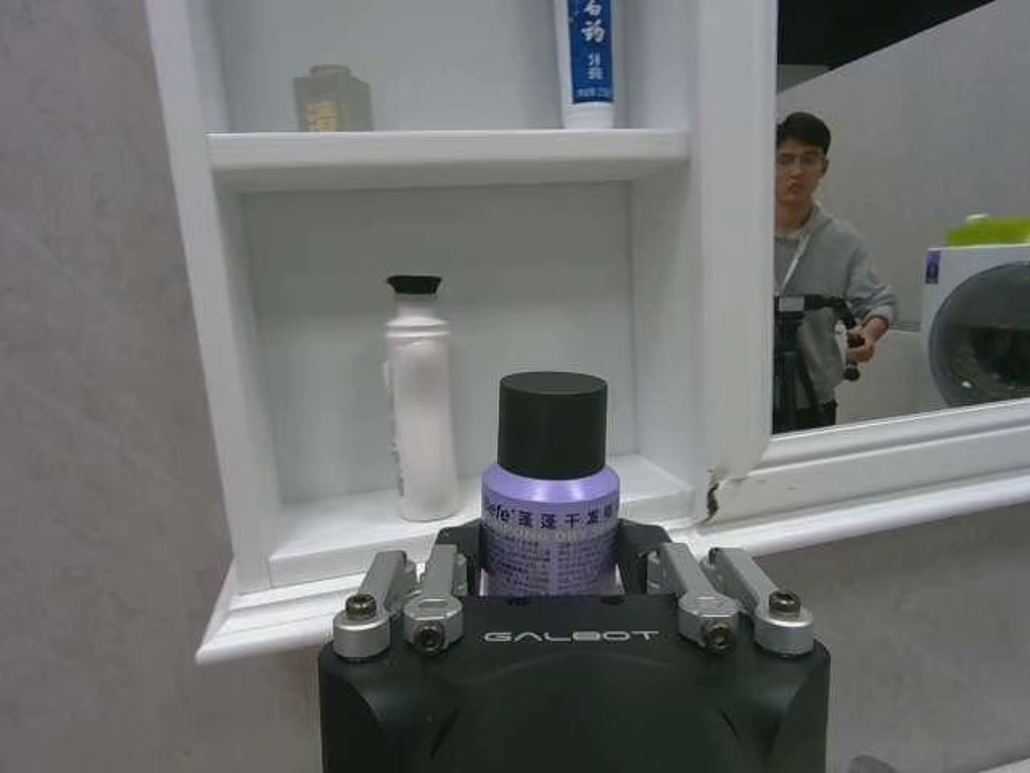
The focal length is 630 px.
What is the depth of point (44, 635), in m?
0.415
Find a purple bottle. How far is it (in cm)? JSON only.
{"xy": [549, 490], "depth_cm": 17.9}
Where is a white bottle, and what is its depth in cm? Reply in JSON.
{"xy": [416, 369], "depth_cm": 36.3}
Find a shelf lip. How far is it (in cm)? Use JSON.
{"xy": [259, 161], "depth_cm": 31.1}
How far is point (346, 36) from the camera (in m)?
0.384
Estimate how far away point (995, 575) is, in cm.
62.3
